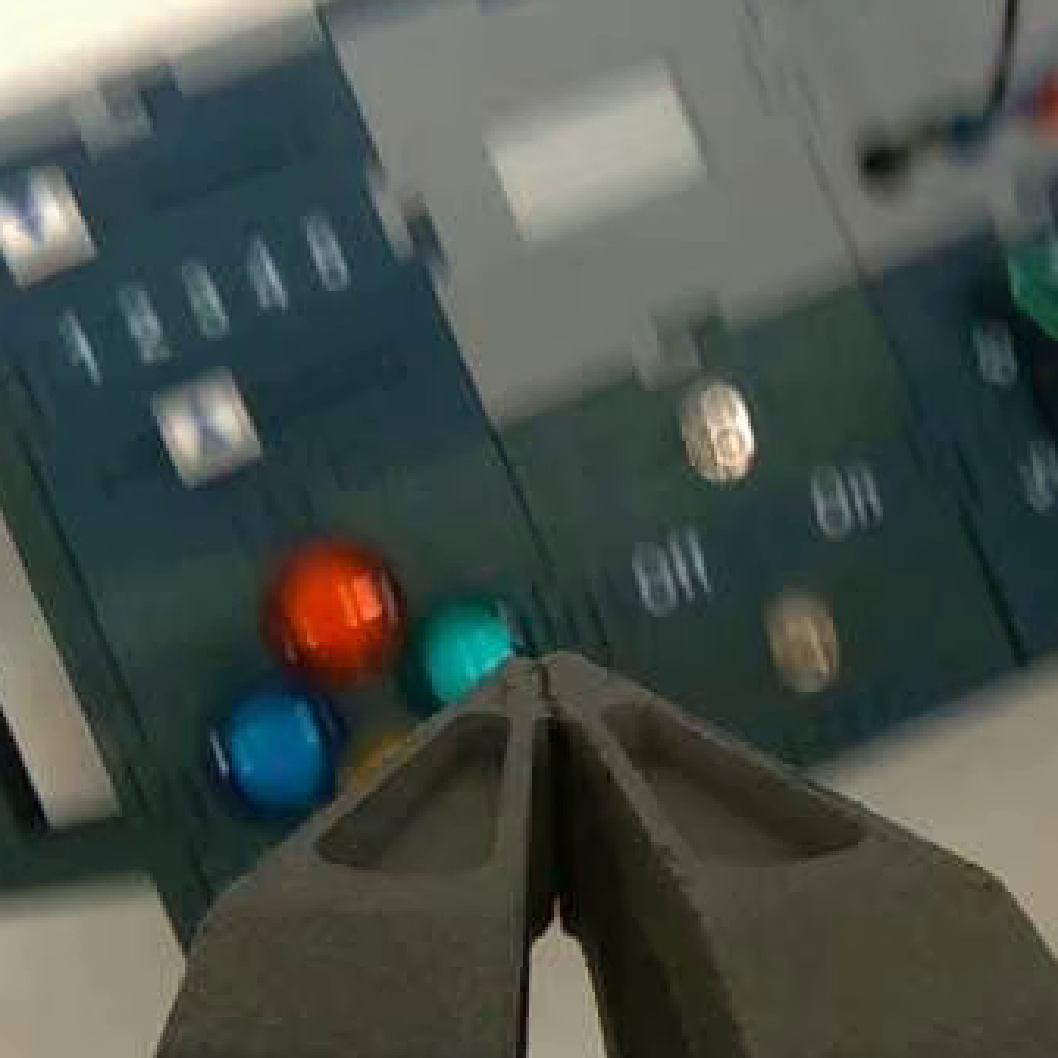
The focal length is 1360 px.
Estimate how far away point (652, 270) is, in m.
0.32
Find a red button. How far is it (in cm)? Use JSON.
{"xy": [333, 608], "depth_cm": 30.1}
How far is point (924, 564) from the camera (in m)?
0.33
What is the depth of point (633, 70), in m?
0.33
